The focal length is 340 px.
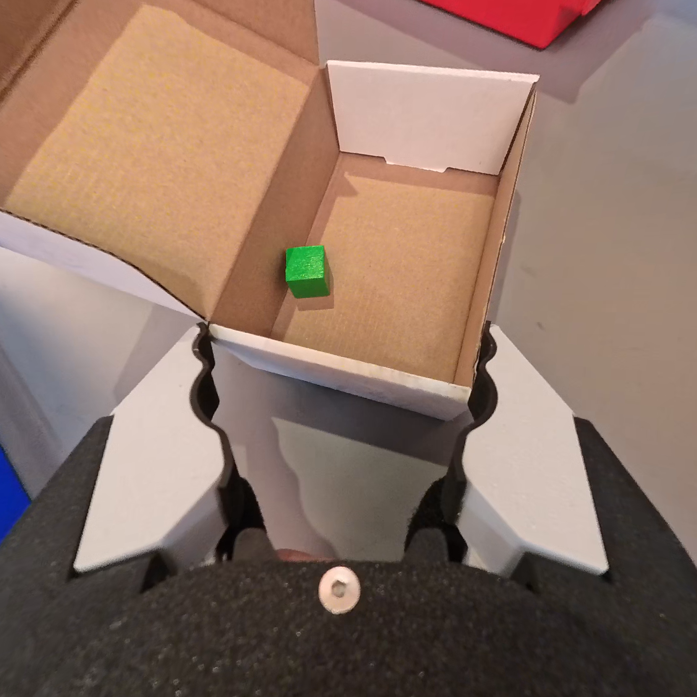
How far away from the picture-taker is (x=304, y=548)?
0.153 meters

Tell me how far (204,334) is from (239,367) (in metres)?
0.070

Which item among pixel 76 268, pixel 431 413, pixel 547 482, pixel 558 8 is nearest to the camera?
pixel 547 482

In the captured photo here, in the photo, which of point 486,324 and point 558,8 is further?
point 558,8

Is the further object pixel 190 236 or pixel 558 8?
pixel 558 8

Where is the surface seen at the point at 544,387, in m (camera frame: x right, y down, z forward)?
(0.055, 0.011, 0.096)

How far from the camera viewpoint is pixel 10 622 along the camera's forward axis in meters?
0.048

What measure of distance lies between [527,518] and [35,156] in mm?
197

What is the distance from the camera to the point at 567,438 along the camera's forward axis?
0.080 metres

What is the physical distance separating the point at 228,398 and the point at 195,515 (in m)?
0.124

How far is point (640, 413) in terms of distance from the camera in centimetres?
15.5

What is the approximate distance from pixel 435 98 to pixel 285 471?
200 mm

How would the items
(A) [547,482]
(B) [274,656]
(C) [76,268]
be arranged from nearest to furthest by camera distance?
(B) [274,656]
(A) [547,482]
(C) [76,268]

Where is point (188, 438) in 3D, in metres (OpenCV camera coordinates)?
(-0.038, 0.021, 0.078)

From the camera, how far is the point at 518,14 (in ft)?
0.734

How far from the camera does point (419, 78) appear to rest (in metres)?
0.167

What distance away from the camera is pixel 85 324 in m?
0.208

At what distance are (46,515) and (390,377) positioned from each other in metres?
0.094

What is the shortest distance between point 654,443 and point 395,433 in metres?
0.113

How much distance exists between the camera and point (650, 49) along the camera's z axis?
224mm

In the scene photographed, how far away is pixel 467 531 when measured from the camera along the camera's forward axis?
0.233 feet

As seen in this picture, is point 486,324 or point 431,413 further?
point 431,413

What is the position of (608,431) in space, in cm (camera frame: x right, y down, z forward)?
(11.8, 3.8, 15.4)
